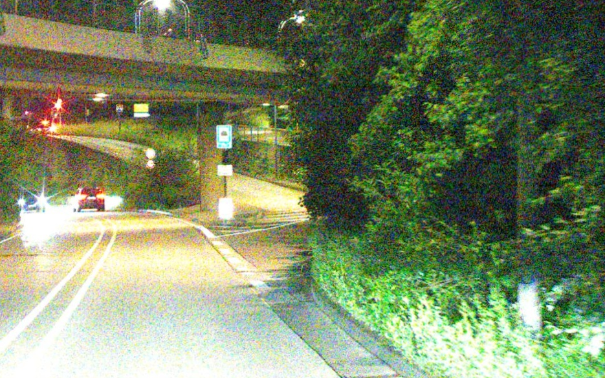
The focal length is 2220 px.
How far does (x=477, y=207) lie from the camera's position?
22285 millimetres

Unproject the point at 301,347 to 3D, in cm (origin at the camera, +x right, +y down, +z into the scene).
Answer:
(-1, 173, 2422)

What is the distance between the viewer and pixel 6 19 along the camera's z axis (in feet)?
217

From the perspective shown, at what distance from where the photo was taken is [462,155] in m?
21.9

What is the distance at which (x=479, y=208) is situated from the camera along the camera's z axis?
2238 centimetres

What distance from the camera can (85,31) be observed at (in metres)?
73.9

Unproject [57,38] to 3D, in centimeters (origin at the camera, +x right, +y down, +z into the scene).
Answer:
(-782, -479, 7081)

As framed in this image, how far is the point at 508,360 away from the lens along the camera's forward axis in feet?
48.3

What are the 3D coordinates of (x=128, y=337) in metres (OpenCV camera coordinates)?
(-2.04, 1.73, 25.91)

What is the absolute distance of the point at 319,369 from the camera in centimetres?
2126

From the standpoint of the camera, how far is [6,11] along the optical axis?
218 ft

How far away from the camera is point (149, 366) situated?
21.7 metres

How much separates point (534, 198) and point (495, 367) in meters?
4.43

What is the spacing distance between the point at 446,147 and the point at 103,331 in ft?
22.2
